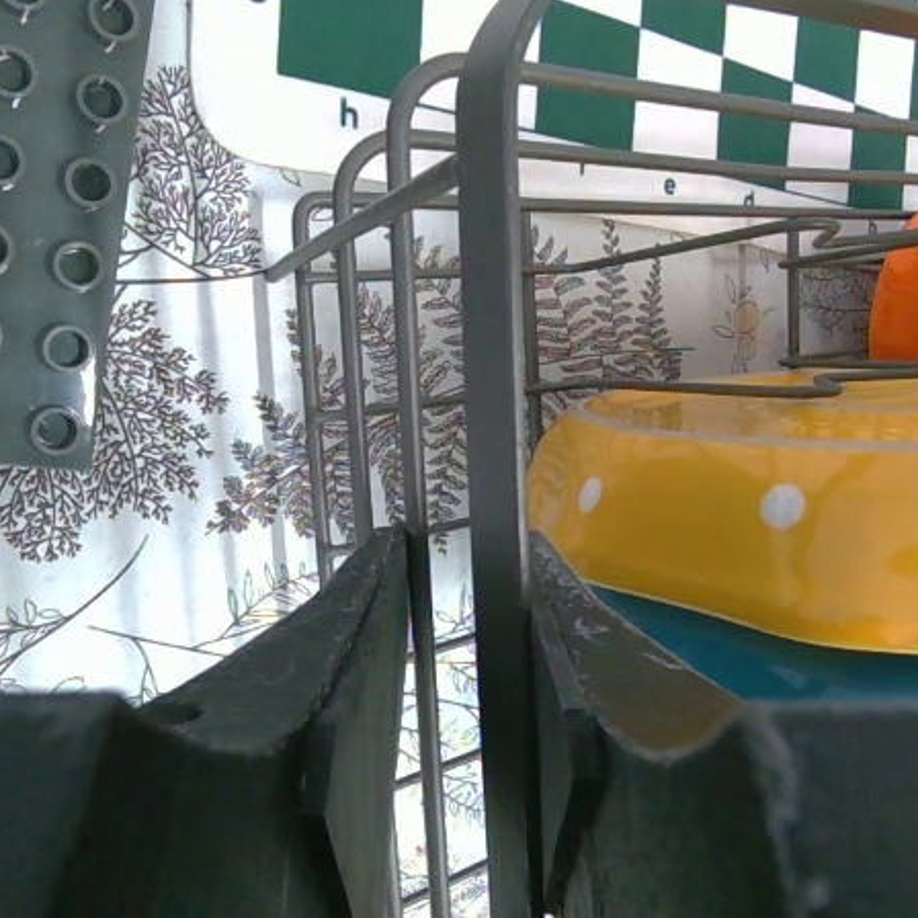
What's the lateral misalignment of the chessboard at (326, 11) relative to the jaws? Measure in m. Close to 0.03 m to the left.
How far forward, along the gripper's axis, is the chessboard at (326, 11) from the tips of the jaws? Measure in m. Roughly 0.12 m.
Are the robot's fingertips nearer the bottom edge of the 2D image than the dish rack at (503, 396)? Yes.
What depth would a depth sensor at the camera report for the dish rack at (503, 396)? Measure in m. Roughly 0.10 m.
